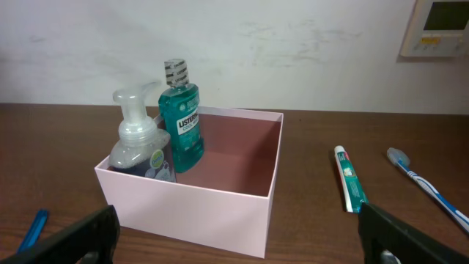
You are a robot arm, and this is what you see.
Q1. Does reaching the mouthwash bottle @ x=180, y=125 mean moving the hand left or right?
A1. Left.

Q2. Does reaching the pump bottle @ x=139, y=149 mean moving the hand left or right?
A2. Left.

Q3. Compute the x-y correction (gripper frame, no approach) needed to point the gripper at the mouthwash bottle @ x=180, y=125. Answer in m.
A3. Left: 0.079 m, down: 0.068 m.

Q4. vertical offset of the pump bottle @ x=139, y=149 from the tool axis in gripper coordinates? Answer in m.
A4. Down: 0.058 m.

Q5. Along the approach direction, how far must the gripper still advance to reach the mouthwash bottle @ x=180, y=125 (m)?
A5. 0.253 m.

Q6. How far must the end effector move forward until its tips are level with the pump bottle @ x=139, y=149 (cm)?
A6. 15.9 cm.

